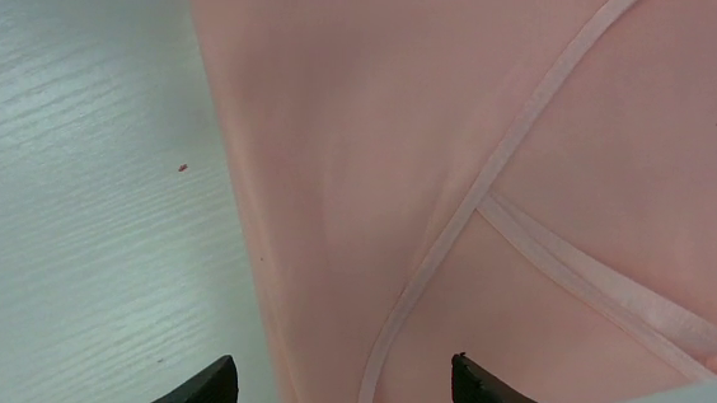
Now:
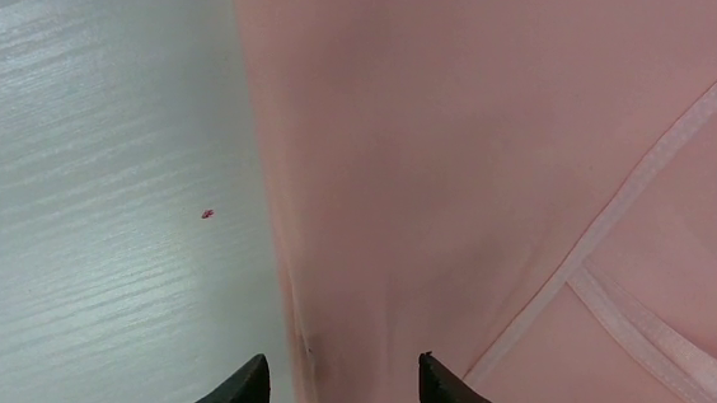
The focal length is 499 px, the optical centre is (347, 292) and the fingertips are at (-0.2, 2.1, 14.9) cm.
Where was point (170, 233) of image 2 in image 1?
[155, 185]
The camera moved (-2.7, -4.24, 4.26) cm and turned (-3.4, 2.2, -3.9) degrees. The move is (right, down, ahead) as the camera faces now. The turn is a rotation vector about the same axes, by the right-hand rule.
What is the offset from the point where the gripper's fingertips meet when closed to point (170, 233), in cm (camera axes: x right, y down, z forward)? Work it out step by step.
In image 1: (155, 185)
Lens distortion: small
Corrected for the turn = (155, 185) rotated by (3.4, -2.2, 3.9) degrees = (139, 138)
Shift in y = 138 − 233 = -95 px
Pixels from centre = 138 − 292 = -154 px
Depth = (focal length × move down − pixels from centre × move ahead) ÷ shift = (499 × (-4.24) − (-154) × 4.26) ÷ (-95) = (-2115.76 − (-656.04)) ÷ (-95) = -1459.72 ÷ (-95) = 15.4 cm
Right of the camera = (x − centre x) × depth ÷ focal length = (170 − 347) × 15.4 ÷ 499 = -5.5 cm
Down from the camera = (y − centre y) × depth ÷ focal length = (233 − 292) × 15.4 ÷ 499 = -1.8 cm
From the fingertips = (right, down, depth) − fingertips = (-5.5, -1.8, 15.4) − (-0.2, 2.1, 14.9) = (-5.3, -3.9, 0.5) cm
Between the fingers? no
